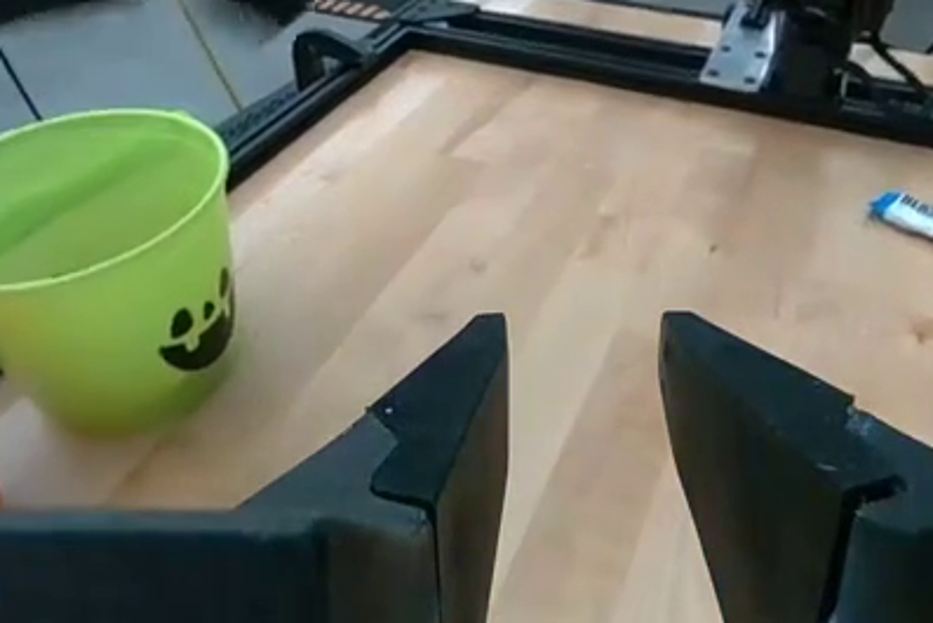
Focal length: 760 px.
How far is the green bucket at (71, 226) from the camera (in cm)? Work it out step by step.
Physical size ≈ 16.9 cm
Edges: (20, 130), (206, 393)
Size in pixels = √((206 − 20)² + (393 − 130)²) = 322 px
Depth = focal length × physical size / size in pixels = 760 × 16.9 / 322 = 39.9 cm
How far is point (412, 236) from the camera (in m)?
0.515
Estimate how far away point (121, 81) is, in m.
2.659
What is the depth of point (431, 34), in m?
0.738
